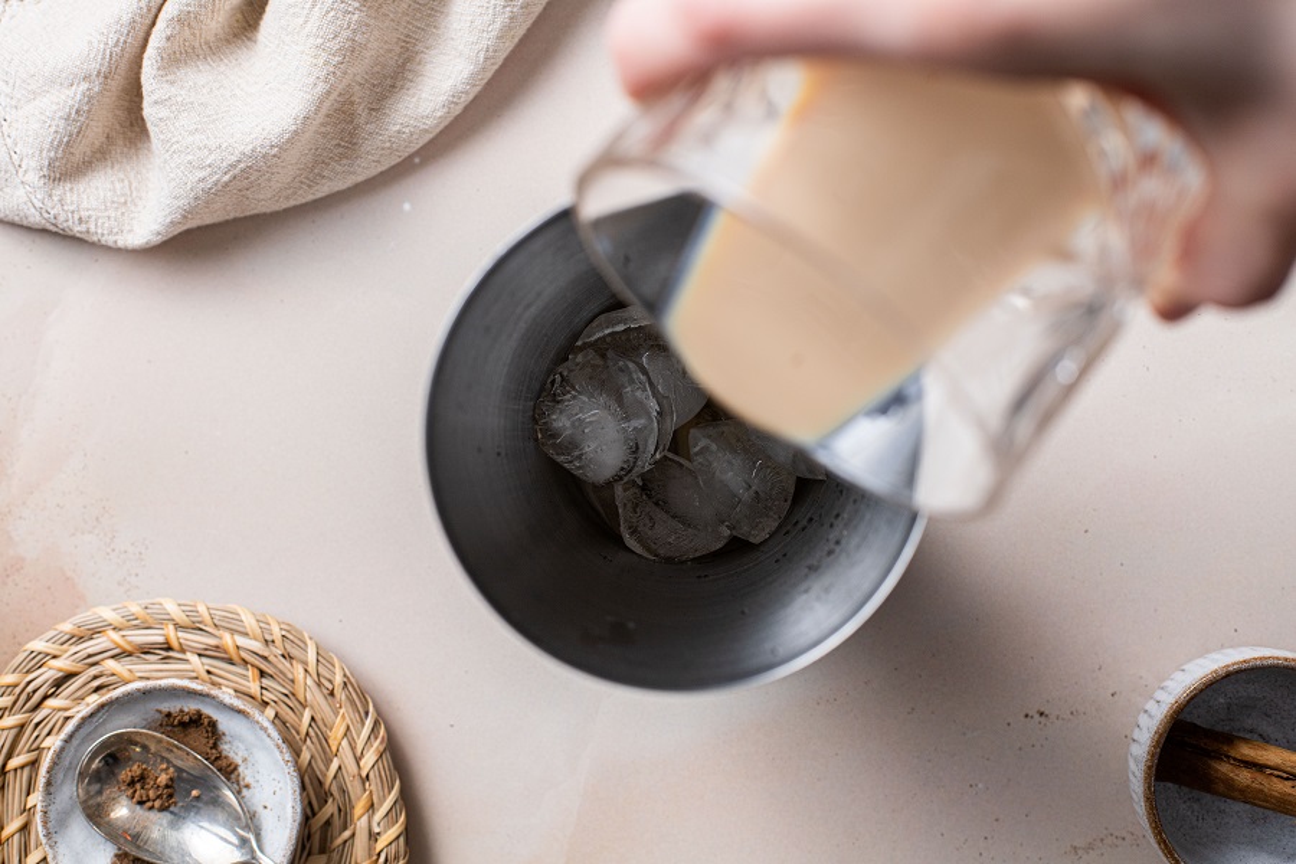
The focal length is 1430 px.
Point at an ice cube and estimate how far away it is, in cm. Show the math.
Position in the image: (599, 418)
Endpoints: (569, 359), (631, 475)
Apparent size = sqrt((631 - 569)^2 + (475 - 359)^2) = 132 px
Physical size: about 3.0 cm
Depth = focal length * physical size / apparent size = 1430 * 3.0 / 132 = 32.5 cm
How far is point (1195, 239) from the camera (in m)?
0.231
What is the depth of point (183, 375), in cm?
35.6
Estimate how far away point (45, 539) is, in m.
0.360
